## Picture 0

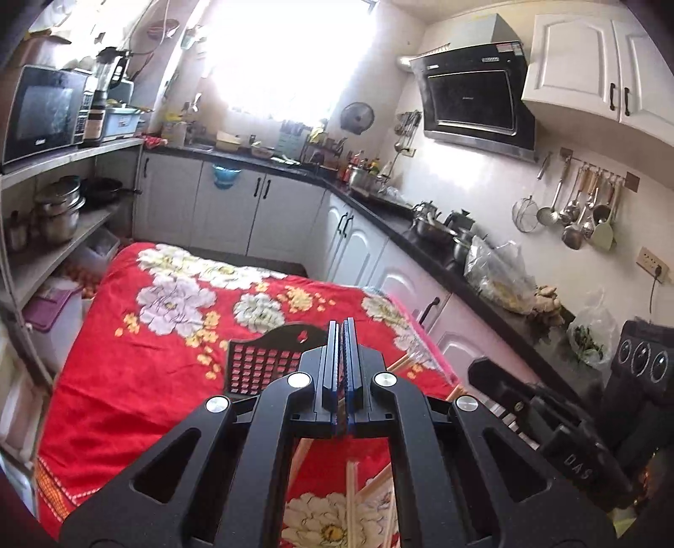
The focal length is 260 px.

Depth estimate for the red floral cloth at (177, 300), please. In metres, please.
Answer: 0.439m
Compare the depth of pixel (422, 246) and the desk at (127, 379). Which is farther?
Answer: pixel (422, 246)
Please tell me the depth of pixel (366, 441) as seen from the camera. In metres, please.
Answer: 0.325m
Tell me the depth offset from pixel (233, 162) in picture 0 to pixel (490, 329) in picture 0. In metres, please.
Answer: -0.825m
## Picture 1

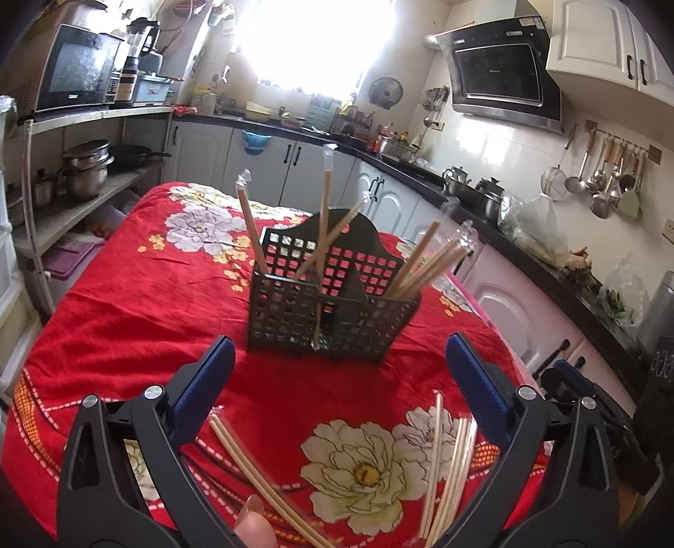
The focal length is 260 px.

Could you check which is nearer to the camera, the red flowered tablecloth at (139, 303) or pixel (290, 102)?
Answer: the red flowered tablecloth at (139, 303)
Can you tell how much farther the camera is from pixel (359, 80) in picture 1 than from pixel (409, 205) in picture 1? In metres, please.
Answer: 0.776m
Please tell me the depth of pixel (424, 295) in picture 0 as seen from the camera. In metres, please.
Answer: 0.793m
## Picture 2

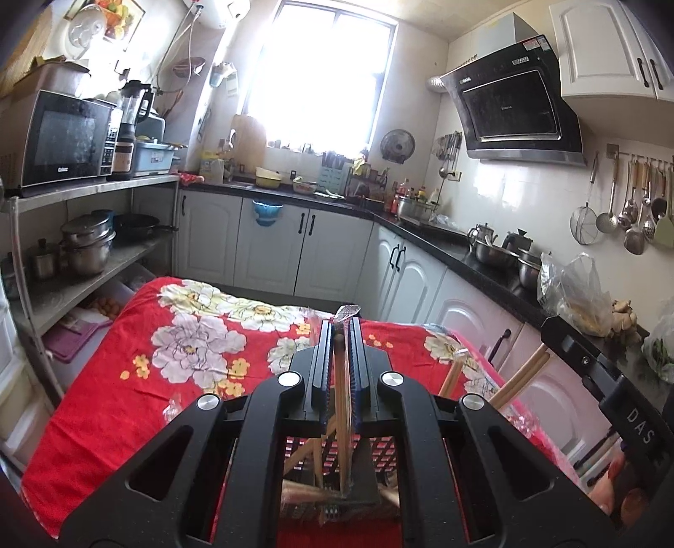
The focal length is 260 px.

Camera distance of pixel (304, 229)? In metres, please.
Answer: 1.541m
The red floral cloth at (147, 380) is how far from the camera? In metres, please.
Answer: 0.271m
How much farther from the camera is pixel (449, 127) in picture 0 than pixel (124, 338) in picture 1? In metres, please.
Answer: 1.099m
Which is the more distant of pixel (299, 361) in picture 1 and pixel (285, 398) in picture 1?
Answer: pixel (299, 361) in picture 1
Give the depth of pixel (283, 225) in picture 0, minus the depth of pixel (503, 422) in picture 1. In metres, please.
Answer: 1.634m
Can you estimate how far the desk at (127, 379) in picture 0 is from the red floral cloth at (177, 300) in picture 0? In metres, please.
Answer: 0.209m
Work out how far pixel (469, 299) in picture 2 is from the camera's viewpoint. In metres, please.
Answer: 0.714m
